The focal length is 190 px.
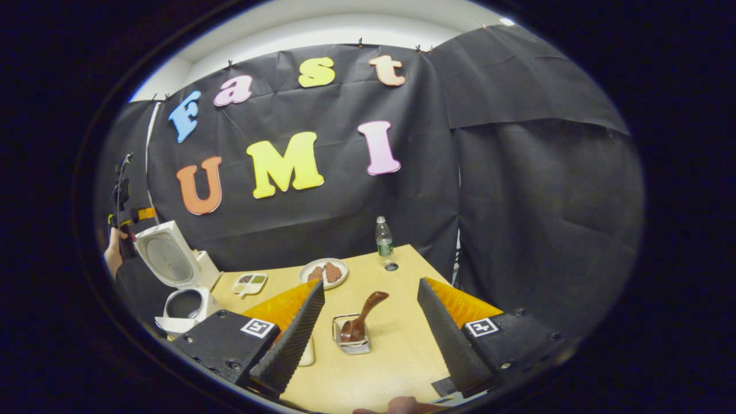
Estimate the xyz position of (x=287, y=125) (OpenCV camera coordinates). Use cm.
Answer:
(-41.4, -49.9, 77.6)

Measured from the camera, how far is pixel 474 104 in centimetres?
72.8

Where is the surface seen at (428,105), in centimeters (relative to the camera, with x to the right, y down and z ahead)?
(36.4, -73.5, 91.0)

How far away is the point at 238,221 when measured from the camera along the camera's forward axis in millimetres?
759

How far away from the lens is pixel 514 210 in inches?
26.48

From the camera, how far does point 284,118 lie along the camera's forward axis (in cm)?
76.2

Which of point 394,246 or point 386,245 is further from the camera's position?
point 394,246

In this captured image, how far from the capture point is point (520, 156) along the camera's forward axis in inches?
23.03

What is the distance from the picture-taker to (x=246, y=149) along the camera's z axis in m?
0.728

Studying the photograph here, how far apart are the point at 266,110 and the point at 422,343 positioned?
1.245m

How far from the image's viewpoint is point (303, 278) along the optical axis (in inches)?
26.36

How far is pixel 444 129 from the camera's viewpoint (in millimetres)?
947

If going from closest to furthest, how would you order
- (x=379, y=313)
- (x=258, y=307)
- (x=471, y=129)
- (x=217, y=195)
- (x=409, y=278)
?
(x=258, y=307)
(x=379, y=313)
(x=409, y=278)
(x=217, y=195)
(x=471, y=129)

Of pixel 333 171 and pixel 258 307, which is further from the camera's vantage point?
pixel 333 171

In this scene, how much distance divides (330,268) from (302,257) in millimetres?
238

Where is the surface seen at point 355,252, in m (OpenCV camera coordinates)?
(-0.074, 0.243, 0.947)

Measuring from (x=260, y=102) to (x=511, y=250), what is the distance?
1.575m

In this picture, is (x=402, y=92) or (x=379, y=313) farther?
(x=402, y=92)

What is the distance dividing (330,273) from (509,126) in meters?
1.104

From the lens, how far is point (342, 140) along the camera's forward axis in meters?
0.861

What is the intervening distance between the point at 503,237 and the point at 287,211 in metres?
1.094

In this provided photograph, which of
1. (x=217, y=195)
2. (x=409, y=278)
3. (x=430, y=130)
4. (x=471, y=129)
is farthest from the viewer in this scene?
(x=430, y=130)

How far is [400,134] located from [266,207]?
815 mm
